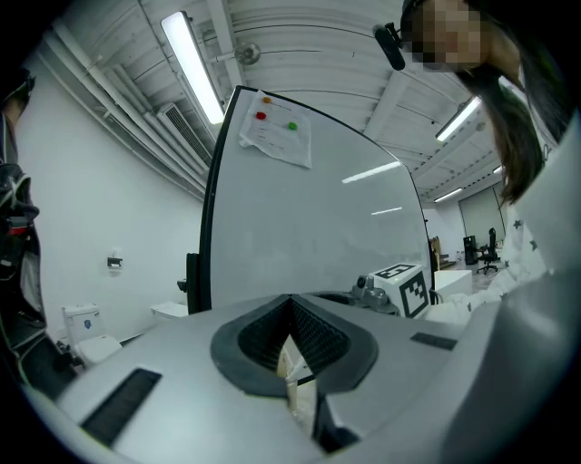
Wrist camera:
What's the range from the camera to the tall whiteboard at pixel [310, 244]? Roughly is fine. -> 266 millimetres
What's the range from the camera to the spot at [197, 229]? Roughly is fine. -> 2296 millimetres
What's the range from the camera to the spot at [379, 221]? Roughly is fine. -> 375 millimetres
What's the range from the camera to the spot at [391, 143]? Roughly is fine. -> 1355 millimetres
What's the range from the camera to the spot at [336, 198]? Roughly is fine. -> 316 millimetres
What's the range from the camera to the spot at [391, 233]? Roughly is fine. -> 397 millimetres
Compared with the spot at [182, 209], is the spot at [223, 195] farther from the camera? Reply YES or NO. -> NO
